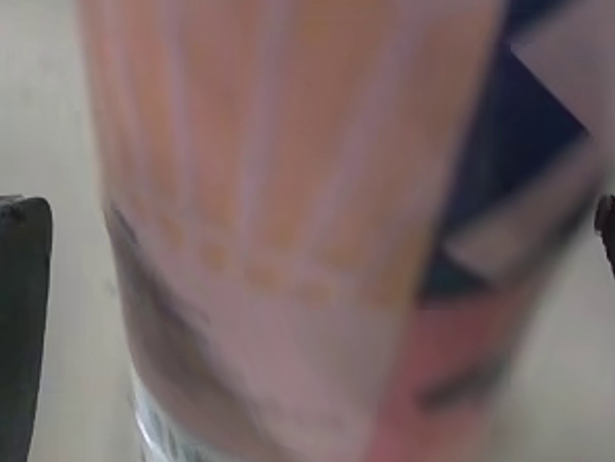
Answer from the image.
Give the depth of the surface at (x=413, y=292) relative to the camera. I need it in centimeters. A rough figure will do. 8 cm.
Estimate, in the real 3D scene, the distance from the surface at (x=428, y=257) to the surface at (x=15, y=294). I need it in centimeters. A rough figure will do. 4 cm.
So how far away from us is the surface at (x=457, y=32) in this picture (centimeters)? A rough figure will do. 6 cm.
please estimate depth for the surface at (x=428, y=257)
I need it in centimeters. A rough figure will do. 8 cm.
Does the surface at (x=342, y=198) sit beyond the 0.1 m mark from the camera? No.
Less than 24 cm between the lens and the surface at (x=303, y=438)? Yes.
